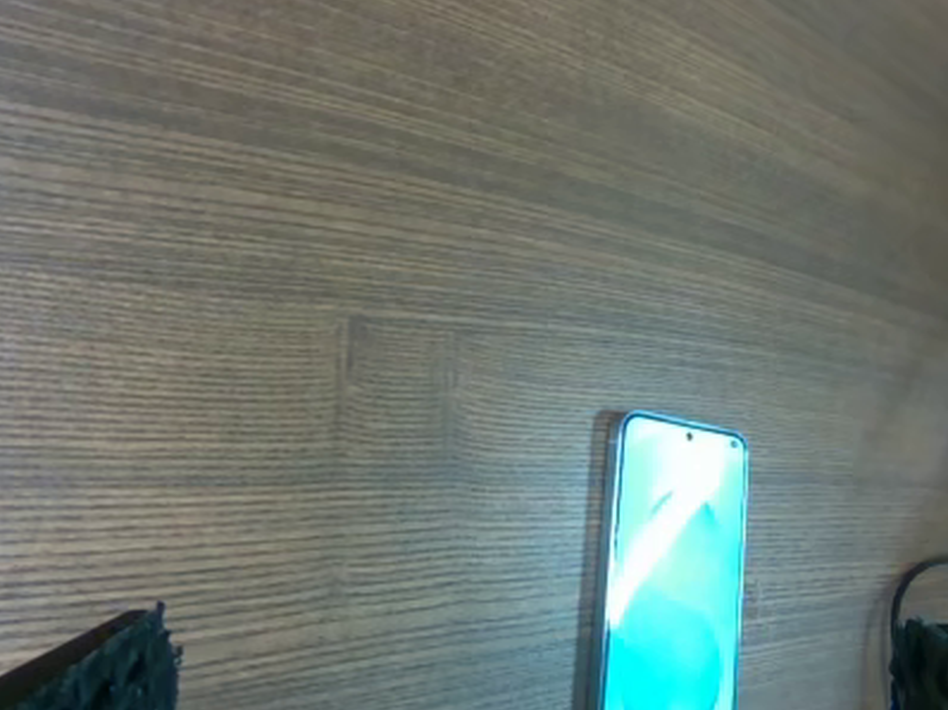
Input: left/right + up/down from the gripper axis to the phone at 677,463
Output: 1.9 inches to the right and 3.3 inches down
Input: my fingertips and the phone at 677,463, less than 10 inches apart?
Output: yes
